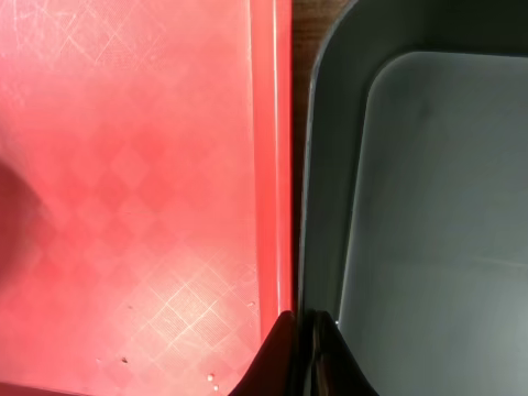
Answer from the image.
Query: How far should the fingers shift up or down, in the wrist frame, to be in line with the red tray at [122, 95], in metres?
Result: 0.05 m up
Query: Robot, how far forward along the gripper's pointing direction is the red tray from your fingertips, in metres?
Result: around 0.05 m
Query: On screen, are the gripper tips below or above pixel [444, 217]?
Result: below
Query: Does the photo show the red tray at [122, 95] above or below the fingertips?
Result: above
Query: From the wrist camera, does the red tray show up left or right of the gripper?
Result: left
